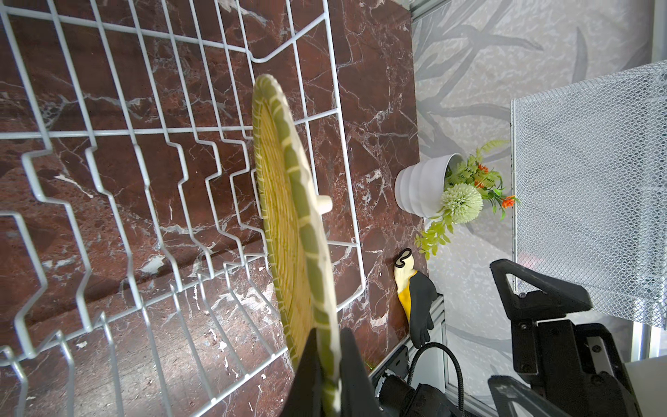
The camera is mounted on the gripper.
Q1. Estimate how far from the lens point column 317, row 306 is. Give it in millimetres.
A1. About 67mm

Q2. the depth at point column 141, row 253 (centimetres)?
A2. About 23.5cm

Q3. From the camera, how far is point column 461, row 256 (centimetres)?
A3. About 64.2cm

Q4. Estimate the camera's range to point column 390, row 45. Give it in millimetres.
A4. About 499mm

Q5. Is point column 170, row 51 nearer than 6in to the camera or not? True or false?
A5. False

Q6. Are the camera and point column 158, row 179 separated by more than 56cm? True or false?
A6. False

